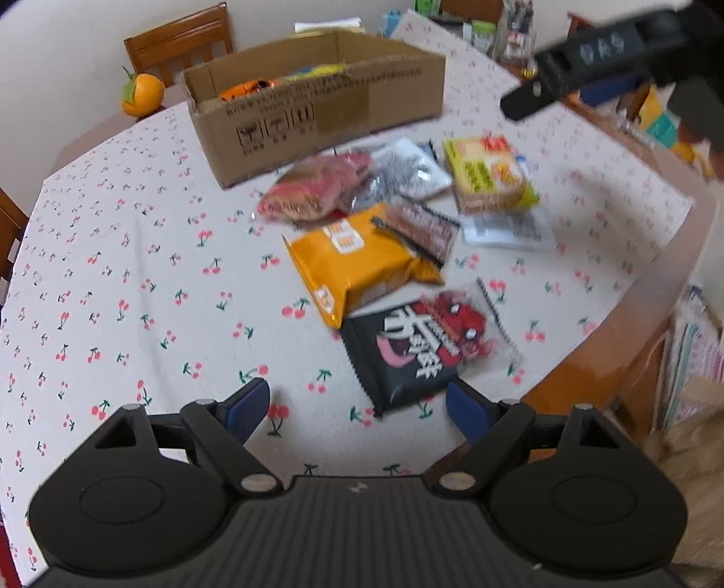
1. Tell me the distance between the black packet at x=410, y=351 and the spot at x=392, y=76.
A. 11 cm
B. 26 cm
C. 17 cm
B
2. Find the distance between the black packet at x=410, y=351 and the camera.
A. 8 cm
B. 16 cm
B
3. The spot at x=159, y=345 — depth?
A. 19 cm
B. 37 cm
A
4. Report the point-to-point distance between the spot at x=169, y=120 and the spot at x=400, y=257.
A. 26 cm
B. 44 cm
B
5. Which is farther from the spot the photo was taken from, the spot at x=392, y=76 or the spot at x=266, y=431?
A. the spot at x=392, y=76
B. the spot at x=266, y=431
A
